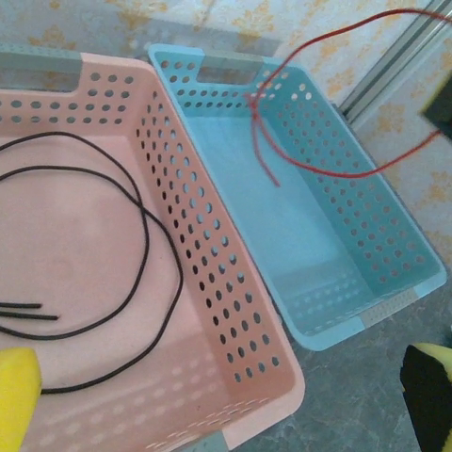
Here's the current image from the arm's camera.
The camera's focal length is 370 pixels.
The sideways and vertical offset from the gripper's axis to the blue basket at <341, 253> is 13.9 cm right and 13.9 cm down.
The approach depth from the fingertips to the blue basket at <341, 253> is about 29.9 cm.
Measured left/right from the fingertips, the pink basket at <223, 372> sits 0.4 cm right.
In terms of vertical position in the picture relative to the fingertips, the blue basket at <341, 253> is further up.
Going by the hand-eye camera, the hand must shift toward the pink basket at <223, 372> down.
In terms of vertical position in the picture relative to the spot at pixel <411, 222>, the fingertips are further down.
